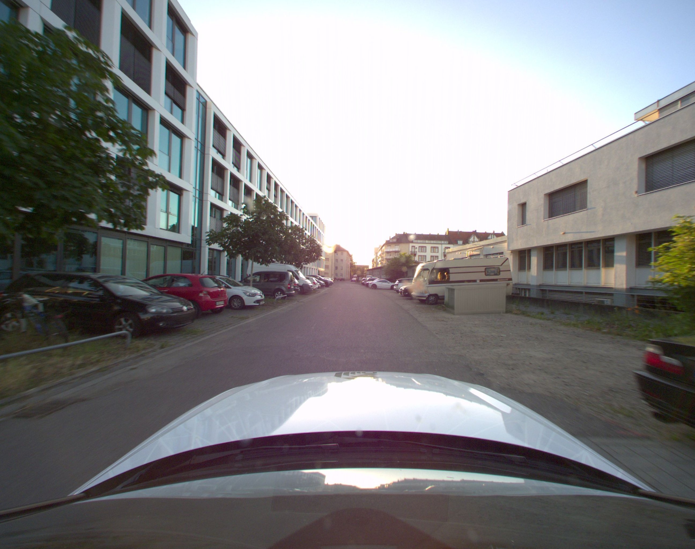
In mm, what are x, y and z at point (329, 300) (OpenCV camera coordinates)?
(-1510, 1784, 17049)

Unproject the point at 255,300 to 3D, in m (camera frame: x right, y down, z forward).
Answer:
(-4.36, 1.20, 11.66)

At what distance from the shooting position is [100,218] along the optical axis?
14.3 feet

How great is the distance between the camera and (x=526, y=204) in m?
19.5

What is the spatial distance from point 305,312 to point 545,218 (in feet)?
55.7

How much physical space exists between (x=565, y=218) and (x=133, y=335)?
69.1 feet

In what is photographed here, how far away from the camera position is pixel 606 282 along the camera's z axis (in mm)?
14274

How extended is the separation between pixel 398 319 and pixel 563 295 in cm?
1643

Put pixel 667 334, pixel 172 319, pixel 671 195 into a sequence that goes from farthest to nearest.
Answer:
1. pixel 671 195
2. pixel 172 319
3. pixel 667 334

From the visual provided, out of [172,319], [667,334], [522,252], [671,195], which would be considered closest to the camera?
[667,334]

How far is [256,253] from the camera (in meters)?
12.6

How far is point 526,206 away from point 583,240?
5279mm

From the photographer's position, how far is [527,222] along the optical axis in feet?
62.1

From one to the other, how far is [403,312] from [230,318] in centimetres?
694

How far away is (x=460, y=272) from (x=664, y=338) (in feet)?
41.9

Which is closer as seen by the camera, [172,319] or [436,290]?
[172,319]

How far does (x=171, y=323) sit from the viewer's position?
6436 mm

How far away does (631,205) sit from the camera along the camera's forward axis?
1237cm

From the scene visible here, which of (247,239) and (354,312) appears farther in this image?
(247,239)

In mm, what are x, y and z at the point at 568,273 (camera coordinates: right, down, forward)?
(13761, 23, 16562)

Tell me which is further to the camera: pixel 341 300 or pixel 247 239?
pixel 341 300

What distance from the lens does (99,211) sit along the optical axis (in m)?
4.10

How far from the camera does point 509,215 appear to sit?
20.8m
